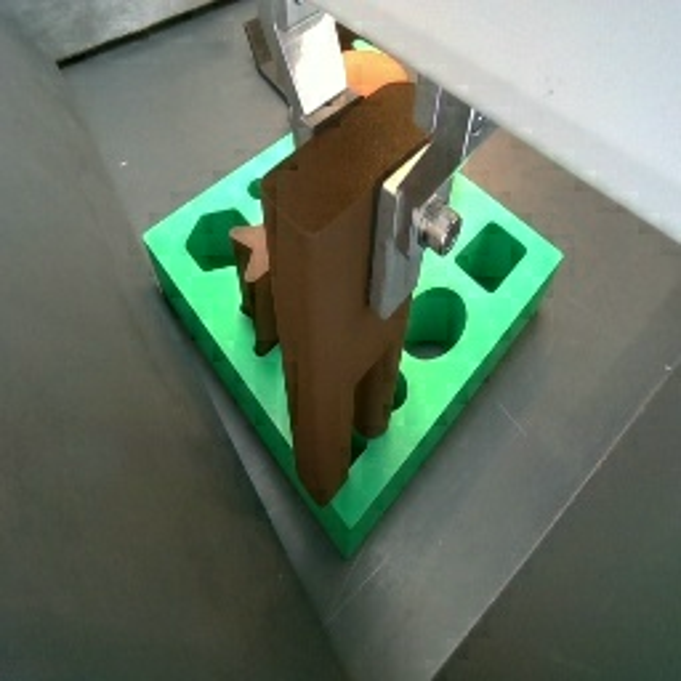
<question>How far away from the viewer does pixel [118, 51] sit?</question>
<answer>21.3 in.</answer>
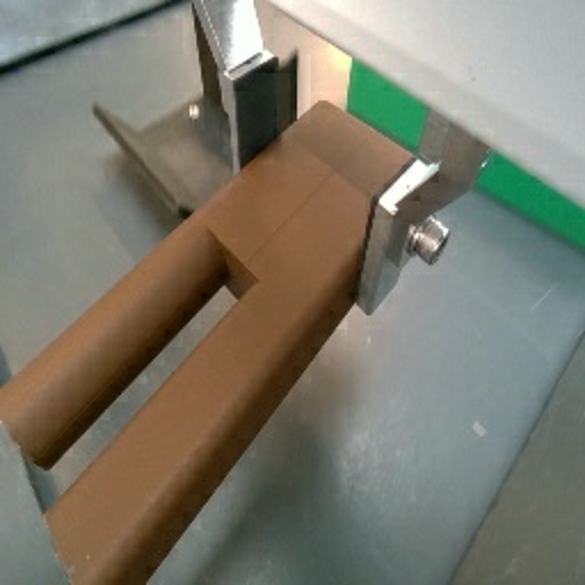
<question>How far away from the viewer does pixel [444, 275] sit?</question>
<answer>9.7 in.</answer>
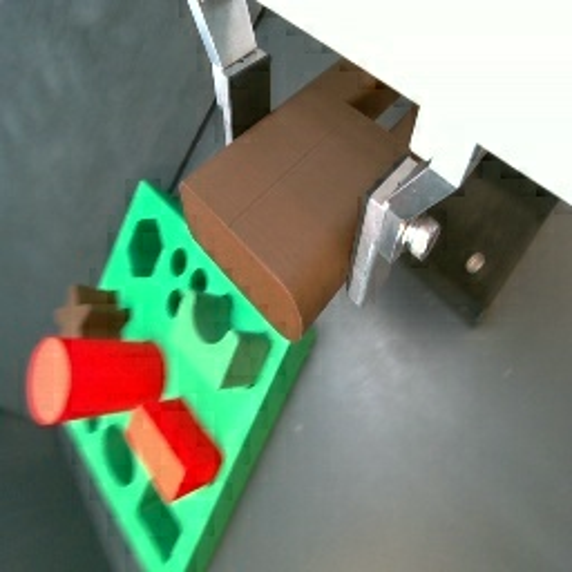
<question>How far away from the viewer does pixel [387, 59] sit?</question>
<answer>3.0 in.</answer>
